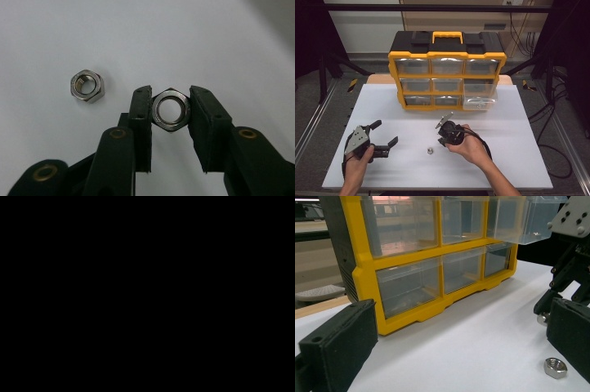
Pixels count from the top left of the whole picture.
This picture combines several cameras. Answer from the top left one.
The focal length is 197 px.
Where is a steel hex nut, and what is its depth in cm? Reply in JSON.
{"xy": [157, 112], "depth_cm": 9.3}
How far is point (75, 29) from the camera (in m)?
0.157
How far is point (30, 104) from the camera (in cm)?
14.3
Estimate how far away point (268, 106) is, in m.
0.146
